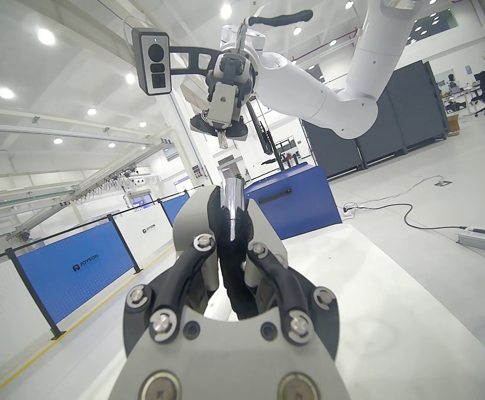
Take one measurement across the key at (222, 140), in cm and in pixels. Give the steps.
True size ≈ 1.7 cm
Edges: (220, 131), (224, 149)
Size in the image = √((224 - 220)² + (149 - 131)²) = 18 px
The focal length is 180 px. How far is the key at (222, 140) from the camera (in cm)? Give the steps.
Depth = focal length · true size / size in the image = 180 · 1.7 / 18 = 17.0 cm
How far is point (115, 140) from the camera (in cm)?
511.3
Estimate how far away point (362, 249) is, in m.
0.437
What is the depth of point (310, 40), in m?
5.509
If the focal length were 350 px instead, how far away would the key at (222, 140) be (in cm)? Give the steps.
Depth = focal length · true size / size in the image = 350 · 1.7 / 18 = 33.1 cm
